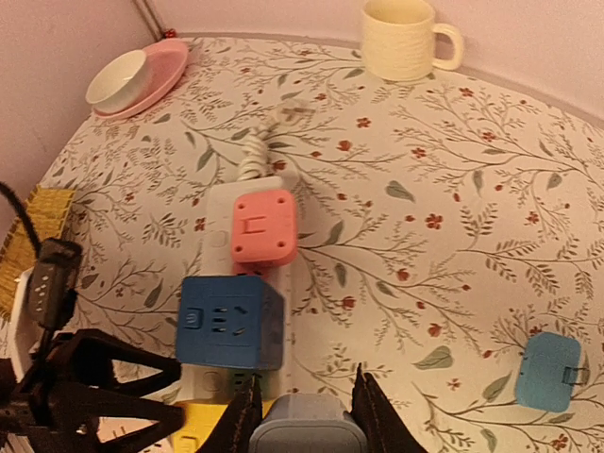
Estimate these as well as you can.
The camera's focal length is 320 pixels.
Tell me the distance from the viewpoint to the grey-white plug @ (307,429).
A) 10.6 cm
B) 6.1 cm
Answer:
B)
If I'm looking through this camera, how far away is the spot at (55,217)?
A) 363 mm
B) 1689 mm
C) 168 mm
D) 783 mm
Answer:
A)
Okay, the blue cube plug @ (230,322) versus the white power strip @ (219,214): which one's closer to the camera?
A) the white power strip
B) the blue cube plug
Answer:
B)
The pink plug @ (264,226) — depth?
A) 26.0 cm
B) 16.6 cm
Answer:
A)
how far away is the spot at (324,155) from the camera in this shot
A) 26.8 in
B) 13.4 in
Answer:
B)
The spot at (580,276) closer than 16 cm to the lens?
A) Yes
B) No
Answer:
B)
